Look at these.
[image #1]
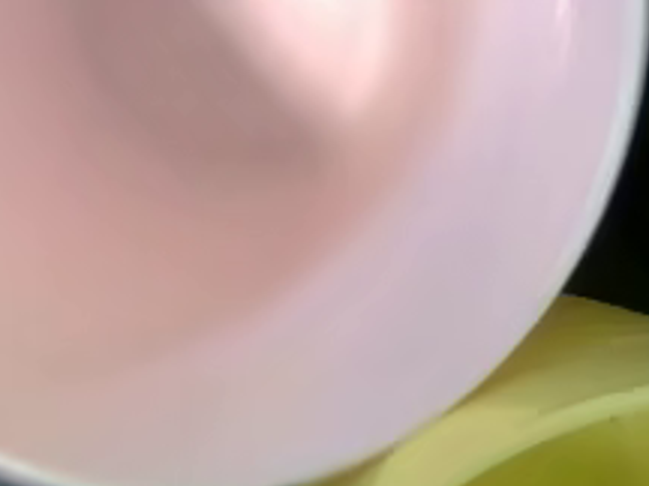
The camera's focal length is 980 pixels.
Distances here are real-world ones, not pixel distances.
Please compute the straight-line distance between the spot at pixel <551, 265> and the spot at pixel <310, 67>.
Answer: Roughly 0.064m.
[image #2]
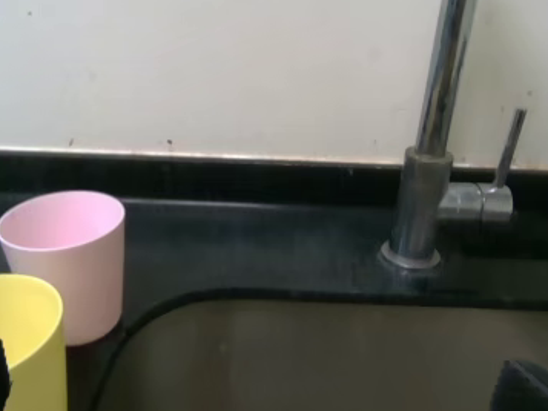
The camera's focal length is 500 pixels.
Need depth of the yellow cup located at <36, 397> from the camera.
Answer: It's about 0.221m away.
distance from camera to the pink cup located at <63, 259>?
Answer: Around 0.285m.
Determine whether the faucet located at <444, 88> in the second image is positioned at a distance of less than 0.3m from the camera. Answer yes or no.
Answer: no
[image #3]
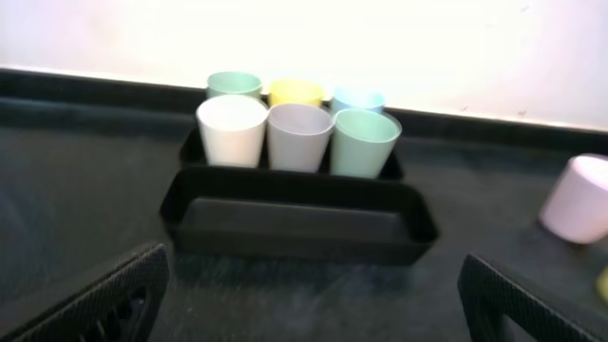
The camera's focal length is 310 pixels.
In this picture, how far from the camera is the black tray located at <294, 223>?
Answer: The depth is 0.336m.
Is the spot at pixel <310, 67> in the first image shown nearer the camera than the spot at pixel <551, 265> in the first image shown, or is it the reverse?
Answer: It looks like the spot at pixel <551, 265> in the first image shown is nearer.
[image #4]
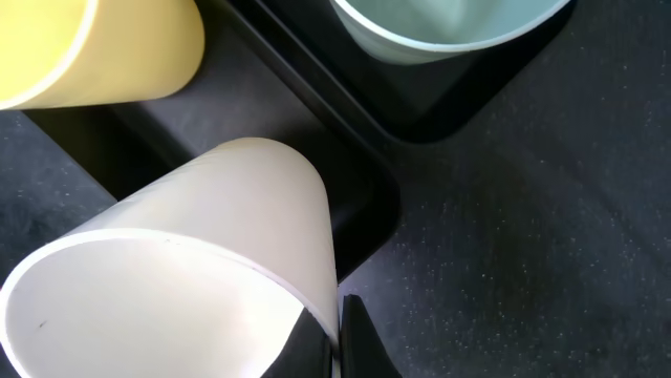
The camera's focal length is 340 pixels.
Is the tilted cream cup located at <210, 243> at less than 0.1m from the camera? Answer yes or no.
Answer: yes
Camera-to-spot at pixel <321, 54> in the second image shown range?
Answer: About 0.463m from the camera.
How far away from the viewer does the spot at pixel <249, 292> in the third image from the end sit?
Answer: Roughly 0.394m.
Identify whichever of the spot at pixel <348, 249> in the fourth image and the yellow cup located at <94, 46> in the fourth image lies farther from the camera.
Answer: I think the spot at pixel <348, 249> in the fourth image.
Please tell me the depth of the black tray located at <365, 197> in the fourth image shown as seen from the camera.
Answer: I'd estimate 0.167m.
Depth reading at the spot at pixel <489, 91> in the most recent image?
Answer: Its depth is about 0.155m.
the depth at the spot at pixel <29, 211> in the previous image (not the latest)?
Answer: Its depth is about 0.313m.
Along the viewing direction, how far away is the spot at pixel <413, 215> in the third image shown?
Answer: Its depth is about 0.337m.
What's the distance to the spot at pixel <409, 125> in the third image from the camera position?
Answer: 0.497m or so.
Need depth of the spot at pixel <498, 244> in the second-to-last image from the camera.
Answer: The camera is 0.345m from the spot at pixel <498, 244> in the second-to-last image.
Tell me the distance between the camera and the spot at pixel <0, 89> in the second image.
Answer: The spot at pixel <0, 89> in the second image sits about 0.468m away.
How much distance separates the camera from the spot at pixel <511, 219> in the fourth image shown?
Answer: 0.167m or so.
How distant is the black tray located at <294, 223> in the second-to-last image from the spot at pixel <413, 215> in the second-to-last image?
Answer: It's about 0.130m.
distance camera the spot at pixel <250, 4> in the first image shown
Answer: Roughly 0.133m.
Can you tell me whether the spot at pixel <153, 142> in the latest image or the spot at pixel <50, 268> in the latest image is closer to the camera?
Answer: It's the spot at pixel <50, 268> in the latest image.
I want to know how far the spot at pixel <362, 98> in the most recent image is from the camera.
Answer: I'd estimate 0.157m.
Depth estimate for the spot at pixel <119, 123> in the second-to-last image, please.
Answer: It's 0.465m away.
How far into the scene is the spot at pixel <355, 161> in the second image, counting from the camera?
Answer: The camera is 0.508m from the spot at pixel <355, 161> in the second image.
